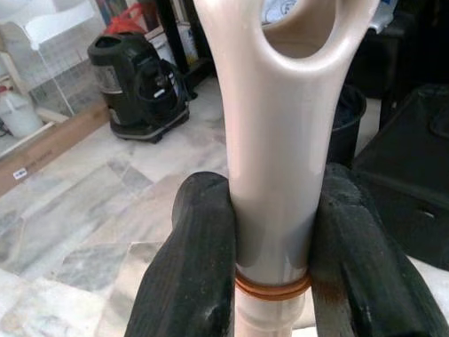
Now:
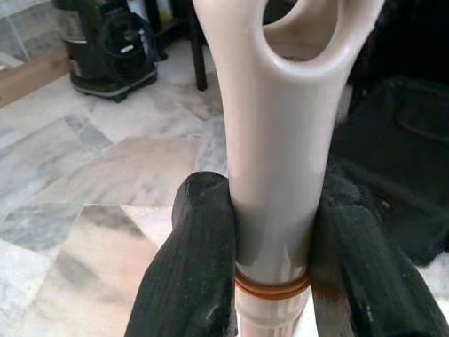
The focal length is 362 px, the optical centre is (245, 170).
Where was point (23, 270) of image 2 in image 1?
[81, 311]
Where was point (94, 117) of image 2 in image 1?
[134, 160]
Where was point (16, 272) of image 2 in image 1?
[74, 313]
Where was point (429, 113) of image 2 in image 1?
out of view
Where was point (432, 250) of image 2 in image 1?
out of view
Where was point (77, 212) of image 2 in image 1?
[126, 250]
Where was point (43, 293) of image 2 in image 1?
[101, 332]
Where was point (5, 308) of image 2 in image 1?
out of view
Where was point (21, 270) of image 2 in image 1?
[79, 311]
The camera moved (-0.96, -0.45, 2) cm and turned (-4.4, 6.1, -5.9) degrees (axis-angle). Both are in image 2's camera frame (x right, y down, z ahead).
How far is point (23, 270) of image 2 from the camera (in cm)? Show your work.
Match in image 1: (81, 311)
Lens distortion: small
Without the rotation = (81, 311) rotated by (4.4, -6.1, 5.9) degrees = (24, 267)
Shift in y = 267 - 270 = -3 px, too small to triangulate
Depth by eye: about 94.2 cm
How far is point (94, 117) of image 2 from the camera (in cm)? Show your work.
Match in image 1: (134, 160)
Lens distortion: small
Without the rotation = (134, 160) rotated by (4.4, -6.1, 5.9) degrees = (93, 117)
Shift in x = 93 - 94 = -1 px, too small to triangulate
Depth by eye: about 137.0 cm
